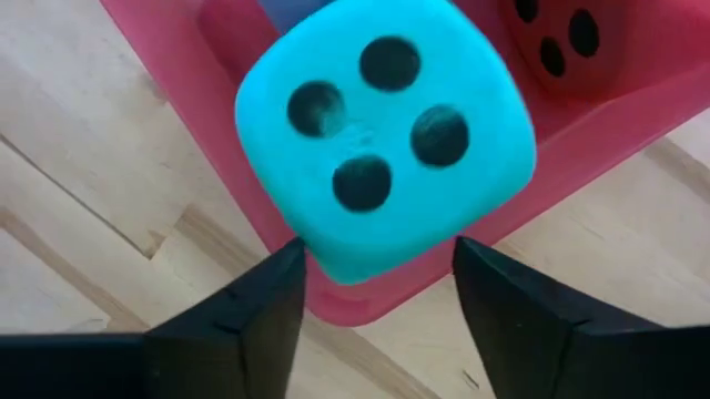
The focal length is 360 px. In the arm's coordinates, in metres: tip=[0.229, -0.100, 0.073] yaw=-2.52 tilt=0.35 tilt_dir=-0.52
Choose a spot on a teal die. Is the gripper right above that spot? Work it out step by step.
Teal die: at (383, 133)
Going straight down, the gripper lands at: (388, 257)
Error right in the picture ≈ -0.001 m
Error up in the picture ≈ 0.036 m
Picture right, in the arm's axes = (cos(yaw), sin(yaw)) = (cos(-2.52), sin(-2.52)) = (-0.813, -0.582)
Picture up, in the arm's axes = (-sin(yaw), cos(yaw)) = (0.582, -0.813)
Move = error right × picture right + error up × picture up = -0.001 × (-0.813, -0.582) + 0.036 × (0.582, -0.813) = (0.022, -0.029) m
Target = tip + move = (0.229, -0.100) + (0.022, -0.029) = (0.251, -0.129) m
Length of the move = √(0.022² + (-0.029)²) = 0.036 m
Lined up (within 0.02 m)? 0.036 ≥ 0.02, so no
